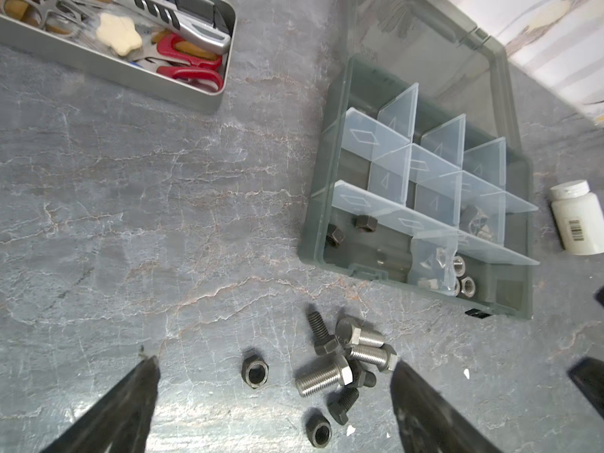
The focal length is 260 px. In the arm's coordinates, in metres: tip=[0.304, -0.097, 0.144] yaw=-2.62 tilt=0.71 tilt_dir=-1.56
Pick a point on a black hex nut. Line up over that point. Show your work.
Black hex nut: pixel (366, 223)
Spot straight below the gripper: (211, 312)
Error right in the picture: about 0.148 m
Error up in the picture: about 0.075 m
Picture right, in the arm's axes = (cos(yaw), sin(yaw)) = (cos(-2.62), sin(-2.62)) = (-0.867, -0.498)
Picture up, in the arm's axes = (-sin(yaw), cos(yaw)) = (0.498, -0.867)
Move = error right * picture right + error up * picture up = 0.148 * (-0.867, -0.498) + 0.075 * (0.498, -0.867) = (-0.091, -0.139) m
New position = tip + move = (0.304, -0.097) + (-0.091, -0.139) = (0.213, -0.236) m
Distance to move = sqrt((-0.091)^2 + (-0.139)^2) = 0.166 m
Lined up already (within 0.02 m)? 0.166 >= 0.02, so no
